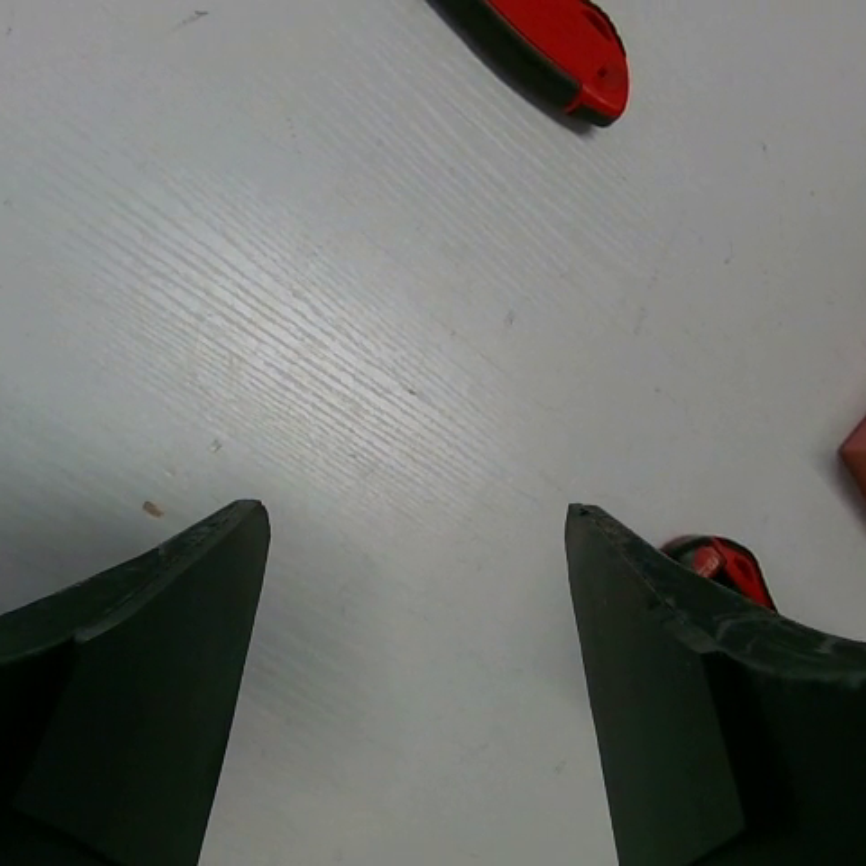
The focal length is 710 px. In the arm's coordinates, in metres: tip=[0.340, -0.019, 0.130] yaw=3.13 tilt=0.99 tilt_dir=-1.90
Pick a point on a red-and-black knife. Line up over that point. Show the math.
Red-and-black knife: at (558, 49)
Where the gripper would land: (287, 494)
Offset right in the image ≈ 0.094 m
Offset up in the image ≈ 0.169 m
Image right, in the arm's axes = (cos(yaw), sin(yaw)) = (cos(3.13), sin(3.13)) = (-1.000, 0.012)
Image up, in the arm's axes = (-sin(yaw), cos(yaw)) = (-0.012, -1.000)
Move = offset right × image right + offset up × image up = 0.094 × (-1.000, 0.012) + 0.169 × (-0.012, -1.000) = (-0.096, -0.168) m
New position = tip + move = (0.340, -0.019) + (-0.096, -0.168) = (0.244, -0.187) m
Distance to move = √((-0.096)² + (-0.168)²) = 0.193 m
Already lined up (within 0.02 m)? 0.193 ≥ 0.02, so no
